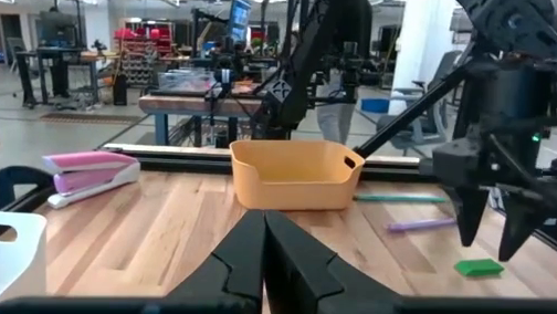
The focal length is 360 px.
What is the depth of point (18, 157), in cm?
330.2
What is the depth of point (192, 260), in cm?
42.5
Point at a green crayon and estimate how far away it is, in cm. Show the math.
Position in the image: (480, 267)
Endpoints: (455, 269), (502, 266)
Apparent size = sqrt((502 - 455)**2 + (269 - 266)**2) = 47 px
Physical size ~ 5.7 cm
Distance = focal length * physical size / apparent size = 360 * 5.7 / 47 = 43.7 cm
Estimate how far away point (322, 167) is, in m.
0.659
